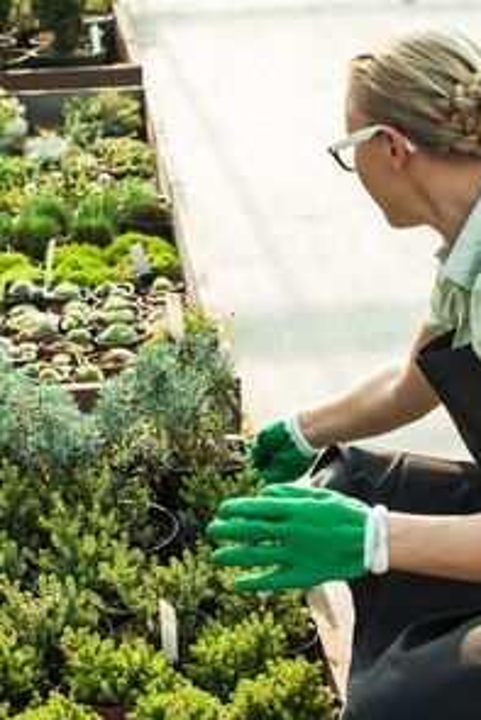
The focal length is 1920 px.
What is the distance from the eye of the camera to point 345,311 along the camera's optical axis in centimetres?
583

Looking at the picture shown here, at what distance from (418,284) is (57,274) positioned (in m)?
1.24

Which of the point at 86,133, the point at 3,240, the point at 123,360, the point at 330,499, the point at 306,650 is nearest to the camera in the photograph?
the point at 330,499

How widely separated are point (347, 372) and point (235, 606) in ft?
6.42

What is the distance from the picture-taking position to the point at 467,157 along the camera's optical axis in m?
2.93

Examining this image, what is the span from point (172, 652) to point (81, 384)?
1.27 m

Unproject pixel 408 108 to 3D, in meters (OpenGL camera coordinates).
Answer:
(0.25, 0.37, -2.86)

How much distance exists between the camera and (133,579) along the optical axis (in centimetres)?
351

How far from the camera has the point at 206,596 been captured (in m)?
3.52

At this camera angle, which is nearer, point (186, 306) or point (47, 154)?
point (186, 306)

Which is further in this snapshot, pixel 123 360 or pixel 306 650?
pixel 123 360

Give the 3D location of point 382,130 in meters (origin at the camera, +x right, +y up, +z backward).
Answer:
(0.21, 0.34, -2.89)

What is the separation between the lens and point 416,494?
3.36m

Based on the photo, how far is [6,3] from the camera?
7823 millimetres

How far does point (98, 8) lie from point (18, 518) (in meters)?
5.45

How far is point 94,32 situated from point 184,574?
17.2ft

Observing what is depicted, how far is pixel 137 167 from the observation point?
639 cm

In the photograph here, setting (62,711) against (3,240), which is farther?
(3,240)

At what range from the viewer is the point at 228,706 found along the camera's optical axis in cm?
318

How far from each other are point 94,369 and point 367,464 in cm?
135

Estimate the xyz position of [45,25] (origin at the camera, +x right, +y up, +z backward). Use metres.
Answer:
(-0.82, 1.40, -8.10)

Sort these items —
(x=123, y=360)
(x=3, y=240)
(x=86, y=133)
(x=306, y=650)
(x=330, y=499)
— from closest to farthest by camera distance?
(x=330, y=499) → (x=306, y=650) → (x=123, y=360) → (x=3, y=240) → (x=86, y=133)

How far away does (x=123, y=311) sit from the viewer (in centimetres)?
510
